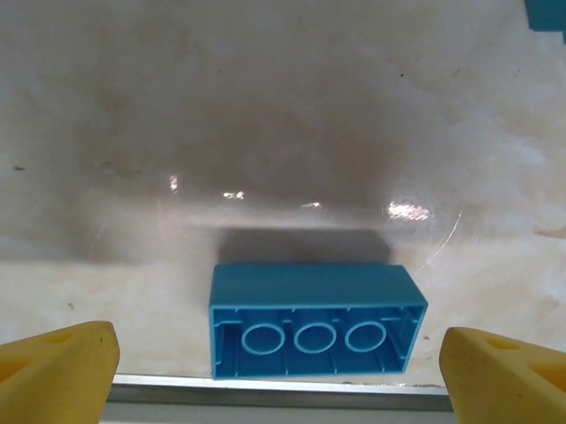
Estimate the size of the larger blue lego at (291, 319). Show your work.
Real size ≈ 6.3 cm
Edge pixels: (210, 321), (423, 317)
Apparent size = √((423 − 210)² + (321 − 317)²) = 213 px
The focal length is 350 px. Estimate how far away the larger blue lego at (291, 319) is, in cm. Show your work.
Depth = focal length × real size / apparent size = 350 × 6.3 / 213 = 10.4 cm
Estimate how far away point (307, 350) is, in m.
0.11
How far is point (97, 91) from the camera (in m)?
0.09
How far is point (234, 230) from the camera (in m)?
0.11
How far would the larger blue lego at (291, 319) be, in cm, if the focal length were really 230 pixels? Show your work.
Depth = focal length × real size / apparent size = 230 × 6.3 / 213 = 6.8 cm
